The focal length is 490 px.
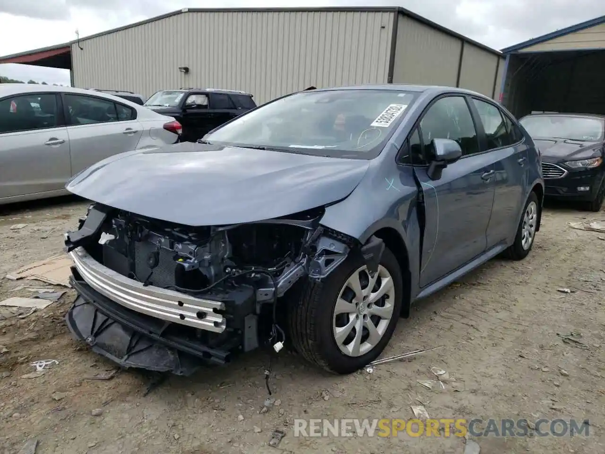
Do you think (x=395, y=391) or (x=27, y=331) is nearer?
(x=395, y=391)

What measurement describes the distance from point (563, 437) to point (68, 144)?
228 inches

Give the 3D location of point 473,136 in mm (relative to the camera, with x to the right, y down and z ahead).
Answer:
(1314, -696, 3742)

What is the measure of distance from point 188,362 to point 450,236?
1.91 meters

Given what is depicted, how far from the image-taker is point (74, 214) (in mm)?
5949

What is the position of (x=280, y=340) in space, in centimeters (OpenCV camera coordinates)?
(-11, 57, 245)

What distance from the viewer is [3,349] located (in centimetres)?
284

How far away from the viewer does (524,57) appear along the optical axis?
16.7 metres

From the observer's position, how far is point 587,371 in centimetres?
288

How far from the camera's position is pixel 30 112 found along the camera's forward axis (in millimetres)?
5684

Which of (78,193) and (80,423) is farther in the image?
(78,193)

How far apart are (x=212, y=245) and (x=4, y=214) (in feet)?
15.5

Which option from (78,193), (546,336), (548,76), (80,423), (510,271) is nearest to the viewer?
(80,423)

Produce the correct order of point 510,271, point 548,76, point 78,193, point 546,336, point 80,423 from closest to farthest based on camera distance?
point 80,423
point 78,193
point 546,336
point 510,271
point 548,76

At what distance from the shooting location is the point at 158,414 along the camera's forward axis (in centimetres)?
235

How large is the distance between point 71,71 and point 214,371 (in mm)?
28939

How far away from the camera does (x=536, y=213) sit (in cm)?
507

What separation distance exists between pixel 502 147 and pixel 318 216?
246 cm

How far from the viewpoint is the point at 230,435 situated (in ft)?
7.32

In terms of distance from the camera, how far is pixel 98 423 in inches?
89.6

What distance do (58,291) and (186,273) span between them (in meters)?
1.89

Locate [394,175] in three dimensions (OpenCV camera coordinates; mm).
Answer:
(529, -296, 2787)

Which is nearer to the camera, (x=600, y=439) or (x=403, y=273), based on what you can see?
(x=600, y=439)
